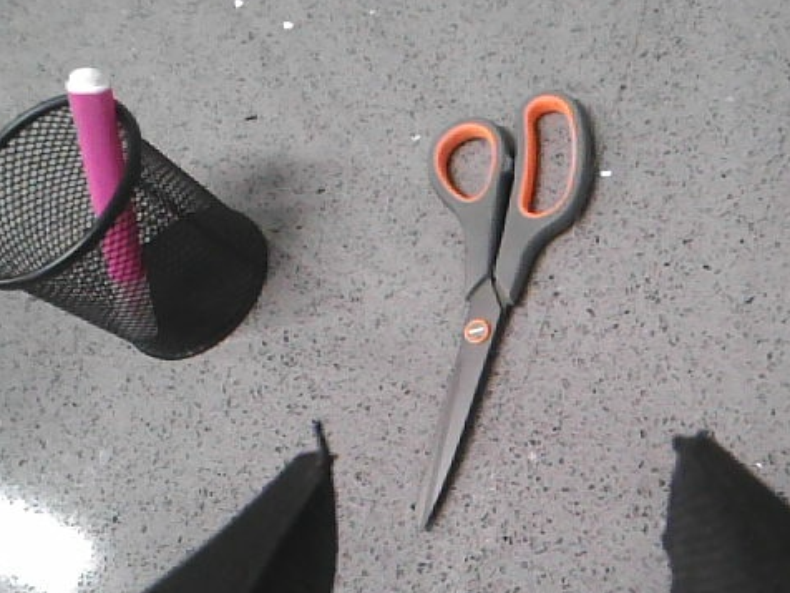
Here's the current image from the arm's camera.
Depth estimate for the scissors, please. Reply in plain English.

348 millimetres.

